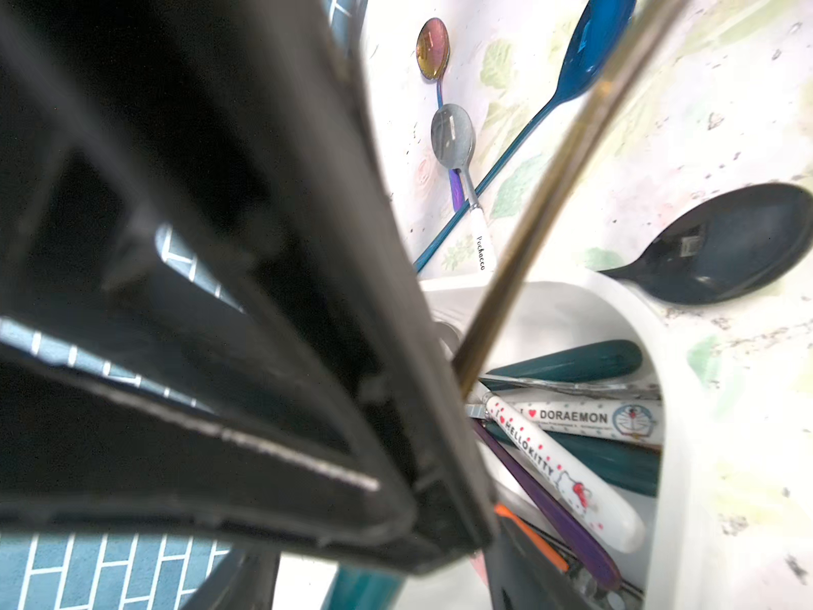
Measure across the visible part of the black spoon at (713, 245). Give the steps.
Actual size ≈ 3.8 cm
Opposite edges: (696, 206), (735, 297)
Apparent size = √((735 - 696)² + (297 - 206)²) = 99 px
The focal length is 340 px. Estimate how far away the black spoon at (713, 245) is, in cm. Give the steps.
Depth = focal length × actual size / apparent size = 340 × 3.8 / 99 = 13.1 cm
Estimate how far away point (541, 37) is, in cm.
22.7
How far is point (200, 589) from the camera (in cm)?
6.7
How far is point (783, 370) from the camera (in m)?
0.11
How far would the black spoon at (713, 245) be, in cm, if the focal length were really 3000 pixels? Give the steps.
Depth = focal length × actual size / apparent size = 3000 × 3.8 / 99 = 115.2 cm
